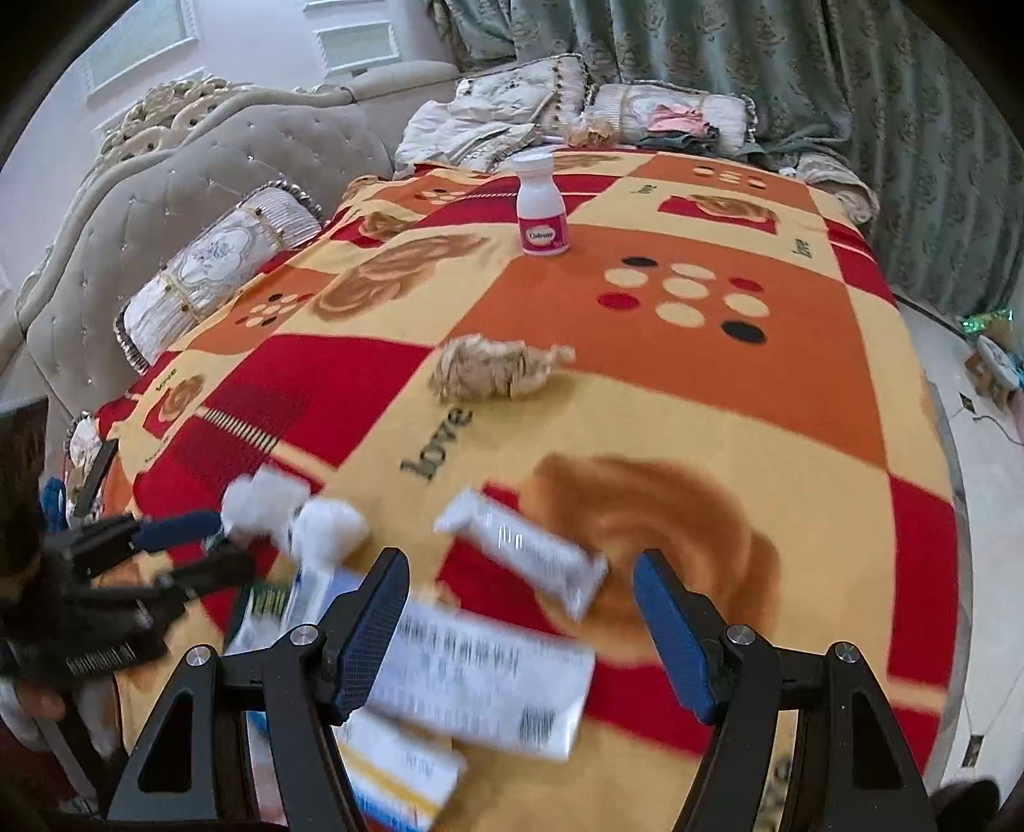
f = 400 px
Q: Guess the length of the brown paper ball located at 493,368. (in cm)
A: about 9.2 cm
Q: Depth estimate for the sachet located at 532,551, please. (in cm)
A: about 16.6 cm
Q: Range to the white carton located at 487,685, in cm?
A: about 12.6 cm
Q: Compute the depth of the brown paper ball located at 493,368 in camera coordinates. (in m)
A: about 0.226 m
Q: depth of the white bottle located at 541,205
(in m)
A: about 0.326 m
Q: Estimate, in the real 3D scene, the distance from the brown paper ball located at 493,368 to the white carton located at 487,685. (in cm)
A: about 16.7 cm
